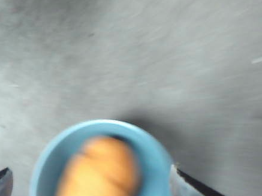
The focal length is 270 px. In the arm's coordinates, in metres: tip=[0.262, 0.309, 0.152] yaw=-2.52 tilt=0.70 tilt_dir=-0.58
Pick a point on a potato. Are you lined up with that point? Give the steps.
Potato: pixel (96, 188)
Where the gripper would land, going straight down: (125, 183)
Gap right in the image ≈ -0.022 m
Gap up in the image ≈ -0.005 m
Image right, in the arm's axes = (cos(yaw), sin(yaw)) = (cos(-2.52), sin(-2.52)) = (-0.813, -0.582)
Image up, in the arm's axes = (-sin(yaw), cos(yaw)) = (0.582, -0.813)
Move = gap right × image right + gap up × image up = -0.022 × (-0.813, -0.582) + (-0.005) × (0.582, -0.813) = (0.015, 0.017) m
Target = tip + move = (0.262, 0.309) + (0.015, 0.017) = (0.277, 0.326) m
Length of the move = √(0.015² + 0.017²) = 0.023 m
Lined up (within 0.02 m)? 0.023 ≥ 0.02, so no
